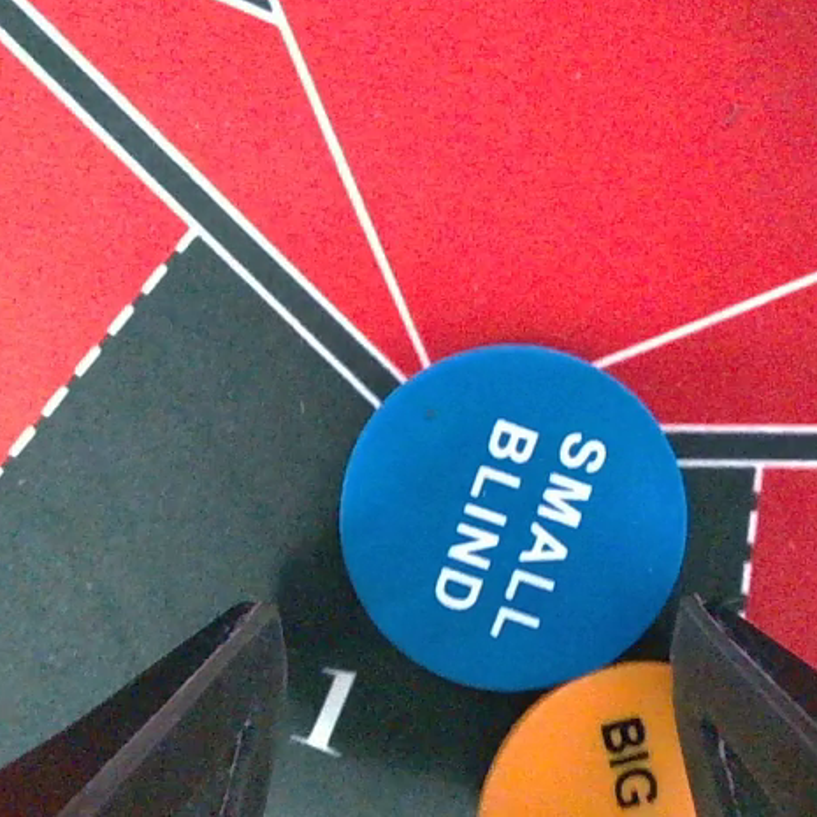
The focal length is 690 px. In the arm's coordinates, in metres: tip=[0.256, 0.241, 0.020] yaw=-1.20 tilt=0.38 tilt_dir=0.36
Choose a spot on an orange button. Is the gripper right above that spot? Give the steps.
Orange button: pixel (592, 751)
Spot straight below the gripper: (477, 640)
Error right in the picture: about 0.016 m
Error up in the picture: about -0.017 m
Picture right, in the arm's axes = (cos(yaw), sin(yaw)) = (cos(-1.20), sin(-1.20)) = (0.362, -0.932)
Picture up, in the arm's axes = (-sin(yaw), cos(yaw)) = (0.932, 0.362)
Move = error right * picture right + error up * picture up = 0.016 * (0.362, -0.932) + (-0.017) * (0.932, 0.362) = (-0.010, -0.021) m
Target = tip + move = (0.256, 0.241) + (-0.010, -0.021) = (0.246, 0.220) m
Distance to move = sqrt((-0.010)^2 + (-0.021)^2) = 0.023 m
Lined up (within 0.02 m)? 0.023 >= 0.02, so no
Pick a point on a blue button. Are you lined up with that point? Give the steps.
Blue button: pixel (513, 510)
Spot straight below the gripper: (477, 640)
Error right in the picture: about 0.005 m
Error up in the picture: about 0.018 m
Picture right, in the arm's axes = (cos(yaw), sin(yaw)) = (cos(-1.20), sin(-1.20)) = (0.362, -0.932)
Picture up, in the arm's axes = (-sin(yaw), cos(yaw)) = (0.932, 0.362)
Move = error right * picture right + error up * picture up = 0.005 * (0.362, -0.932) + 0.018 * (0.932, 0.362) = (0.019, 0.002) m
Target = tip + move = (0.256, 0.241) + (0.019, 0.002) = (0.275, 0.243) m
Distance to move = sqrt(0.019^2 + 0.002^2) = 0.019 m
Lined up (within 0.02 m)? 0.019 < 0.02, so yes
